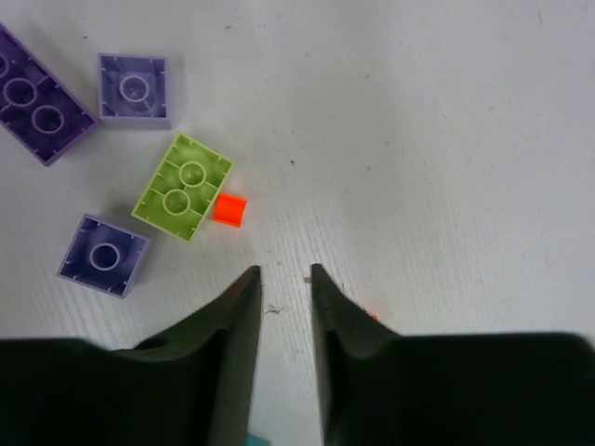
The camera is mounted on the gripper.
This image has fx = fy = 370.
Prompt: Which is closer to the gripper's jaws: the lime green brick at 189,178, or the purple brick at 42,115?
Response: The lime green brick.

